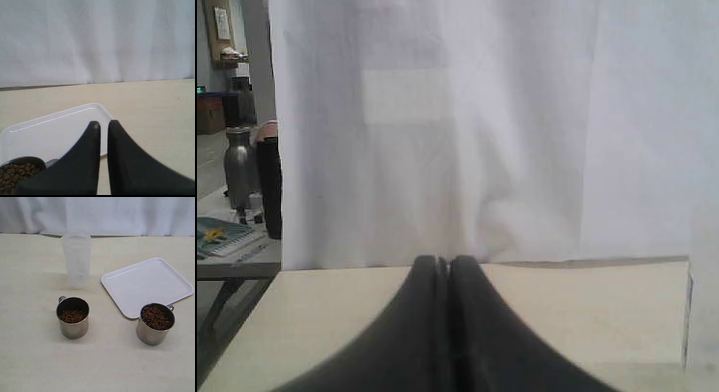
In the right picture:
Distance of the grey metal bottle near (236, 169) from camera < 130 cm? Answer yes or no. yes
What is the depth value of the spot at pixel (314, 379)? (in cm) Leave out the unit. 6.3
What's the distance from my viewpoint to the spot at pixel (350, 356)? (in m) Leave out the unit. 0.070
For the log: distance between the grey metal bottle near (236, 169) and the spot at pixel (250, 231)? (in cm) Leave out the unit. 19.6
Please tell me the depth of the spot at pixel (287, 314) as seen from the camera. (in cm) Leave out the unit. 59.9
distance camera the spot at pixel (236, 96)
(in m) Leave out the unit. 4.347
